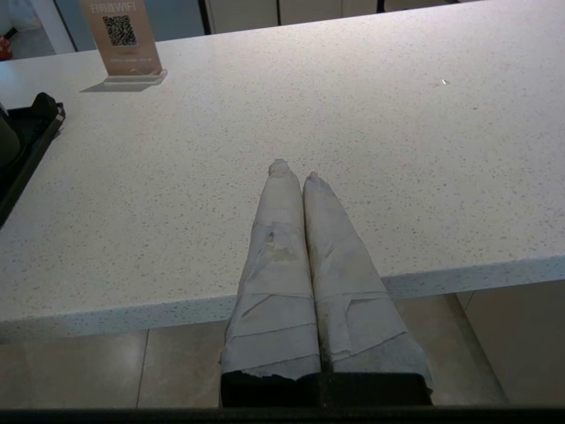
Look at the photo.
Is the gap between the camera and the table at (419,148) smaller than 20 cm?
No
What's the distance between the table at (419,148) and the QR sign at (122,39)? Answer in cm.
47.3
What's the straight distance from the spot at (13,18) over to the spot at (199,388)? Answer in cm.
368.4
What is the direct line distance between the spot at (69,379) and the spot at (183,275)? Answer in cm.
101.0
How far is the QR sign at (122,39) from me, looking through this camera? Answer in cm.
57.9
